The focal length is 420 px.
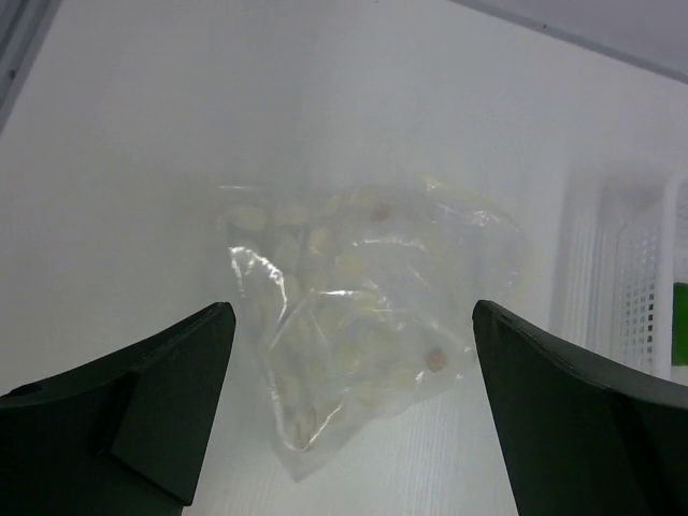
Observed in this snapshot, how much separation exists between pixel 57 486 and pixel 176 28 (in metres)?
0.51

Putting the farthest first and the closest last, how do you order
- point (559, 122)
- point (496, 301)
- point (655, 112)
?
point (655, 112)
point (559, 122)
point (496, 301)

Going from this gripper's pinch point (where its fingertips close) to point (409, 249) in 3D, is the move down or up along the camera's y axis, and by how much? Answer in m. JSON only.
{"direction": "up", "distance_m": 0.029}

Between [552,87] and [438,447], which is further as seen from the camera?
[552,87]

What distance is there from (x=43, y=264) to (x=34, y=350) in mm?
77

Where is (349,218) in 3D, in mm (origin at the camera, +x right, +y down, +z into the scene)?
(0, -42, 445)

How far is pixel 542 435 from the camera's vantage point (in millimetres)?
95

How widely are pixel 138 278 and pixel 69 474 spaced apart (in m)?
0.36

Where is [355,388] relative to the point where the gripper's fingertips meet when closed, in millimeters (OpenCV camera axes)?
(5, 107, 258)

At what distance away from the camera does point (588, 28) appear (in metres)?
0.56

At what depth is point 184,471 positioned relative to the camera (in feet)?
0.35

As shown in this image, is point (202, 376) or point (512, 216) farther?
point (512, 216)

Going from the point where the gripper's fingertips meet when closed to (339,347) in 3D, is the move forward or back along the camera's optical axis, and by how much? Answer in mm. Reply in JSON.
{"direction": "forward", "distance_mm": 264}

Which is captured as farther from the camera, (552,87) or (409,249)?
(552,87)

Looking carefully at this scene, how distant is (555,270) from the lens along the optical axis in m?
0.48

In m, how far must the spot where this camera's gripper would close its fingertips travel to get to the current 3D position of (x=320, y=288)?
0.28

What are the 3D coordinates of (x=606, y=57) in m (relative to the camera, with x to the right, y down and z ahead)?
(0.355, -0.277, 0.572)

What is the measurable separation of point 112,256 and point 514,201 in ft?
1.42

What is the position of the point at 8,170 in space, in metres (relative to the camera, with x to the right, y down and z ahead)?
(-0.321, -0.083, 0.390)

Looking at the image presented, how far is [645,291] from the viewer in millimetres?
416

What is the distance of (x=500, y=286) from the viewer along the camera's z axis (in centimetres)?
46.1

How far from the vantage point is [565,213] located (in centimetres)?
50.0

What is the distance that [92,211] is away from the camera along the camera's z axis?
0.40 meters

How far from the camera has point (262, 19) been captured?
480 mm

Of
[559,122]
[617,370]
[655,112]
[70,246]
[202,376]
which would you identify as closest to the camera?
[617,370]

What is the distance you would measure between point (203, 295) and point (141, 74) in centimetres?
24.4

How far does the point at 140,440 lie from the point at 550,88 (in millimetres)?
604
